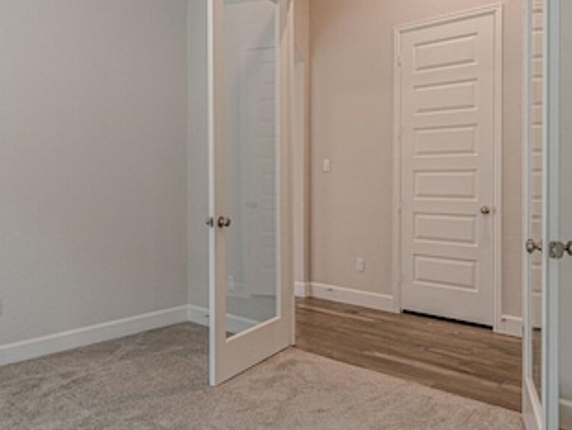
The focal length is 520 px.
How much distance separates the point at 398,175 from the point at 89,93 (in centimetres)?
258

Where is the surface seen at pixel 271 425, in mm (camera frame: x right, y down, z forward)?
(-69, 944, 2423)

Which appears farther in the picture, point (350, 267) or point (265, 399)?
point (350, 267)

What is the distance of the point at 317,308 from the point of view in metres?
4.70

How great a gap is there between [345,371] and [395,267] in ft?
5.37

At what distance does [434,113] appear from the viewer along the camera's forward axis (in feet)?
14.0

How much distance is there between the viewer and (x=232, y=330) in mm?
3213

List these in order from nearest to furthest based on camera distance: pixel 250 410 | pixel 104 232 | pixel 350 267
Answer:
1. pixel 250 410
2. pixel 104 232
3. pixel 350 267

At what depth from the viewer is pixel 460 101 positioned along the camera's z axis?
4.13 meters

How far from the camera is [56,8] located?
3.35 meters

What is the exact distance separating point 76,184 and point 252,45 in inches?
59.8

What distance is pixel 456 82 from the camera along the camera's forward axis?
413cm

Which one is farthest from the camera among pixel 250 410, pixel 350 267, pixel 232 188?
pixel 350 267

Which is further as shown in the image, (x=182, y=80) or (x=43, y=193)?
(x=182, y=80)

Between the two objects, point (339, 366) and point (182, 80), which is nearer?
point (339, 366)

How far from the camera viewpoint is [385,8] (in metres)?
4.50

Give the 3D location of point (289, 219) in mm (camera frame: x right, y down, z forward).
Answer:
(22, 23, 3450)

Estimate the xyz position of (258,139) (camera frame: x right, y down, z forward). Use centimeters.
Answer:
(-18, -48, 327)

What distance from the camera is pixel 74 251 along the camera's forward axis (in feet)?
11.6

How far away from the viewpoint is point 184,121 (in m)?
4.16

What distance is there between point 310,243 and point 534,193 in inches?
126

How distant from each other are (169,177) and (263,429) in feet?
7.39

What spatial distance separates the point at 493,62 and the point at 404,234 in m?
1.56
